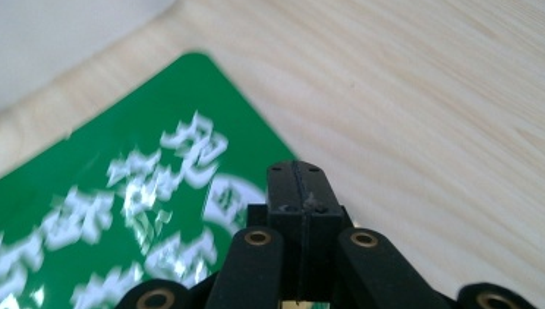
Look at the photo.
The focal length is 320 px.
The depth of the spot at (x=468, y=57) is nineteen centimetres.
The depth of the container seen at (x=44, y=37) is sixteen centimetres.
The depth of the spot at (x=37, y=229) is twelve centimetres.
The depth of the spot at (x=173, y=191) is thirteen centimetres.
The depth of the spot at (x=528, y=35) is twenty-one centimetres.
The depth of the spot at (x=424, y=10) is twenty-one centimetres.
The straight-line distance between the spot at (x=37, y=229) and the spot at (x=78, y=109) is six centimetres.
